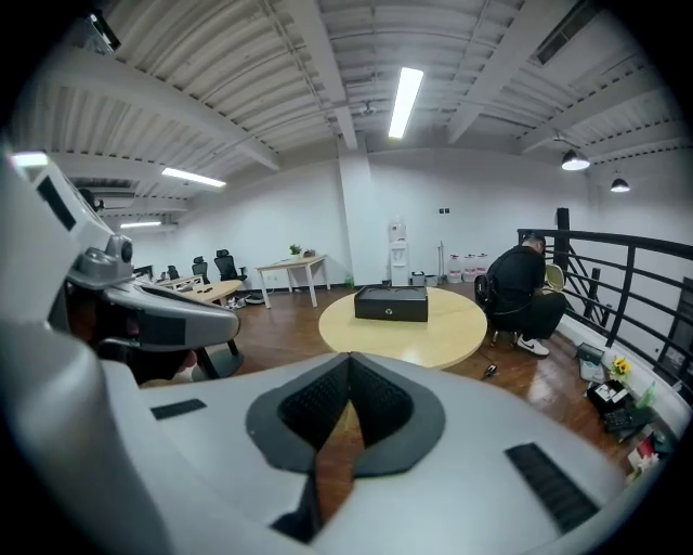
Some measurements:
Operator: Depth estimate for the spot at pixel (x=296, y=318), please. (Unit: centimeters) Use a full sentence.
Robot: In camera coordinates, the spot at pixel (x=296, y=318) has a depth of 220.5 cm.
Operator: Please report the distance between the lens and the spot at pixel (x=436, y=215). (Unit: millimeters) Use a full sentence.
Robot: The depth of the spot at pixel (x=436, y=215) is 2717 mm.
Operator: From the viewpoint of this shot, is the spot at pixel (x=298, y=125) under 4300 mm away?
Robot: yes
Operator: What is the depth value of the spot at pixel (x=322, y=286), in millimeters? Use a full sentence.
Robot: The estimated depth of the spot at pixel (x=322, y=286) from the camera is 3414 mm.
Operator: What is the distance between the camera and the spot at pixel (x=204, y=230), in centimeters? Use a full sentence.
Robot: Along the camera's viewing axis, the spot at pixel (x=204, y=230) is 359.7 cm out.
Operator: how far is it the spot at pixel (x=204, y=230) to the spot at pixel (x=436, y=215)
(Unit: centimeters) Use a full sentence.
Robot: The spot at pixel (x=436, y=215) lies at a distance from the spot at pixel (x=204, y=230) of about 569.8 cm.
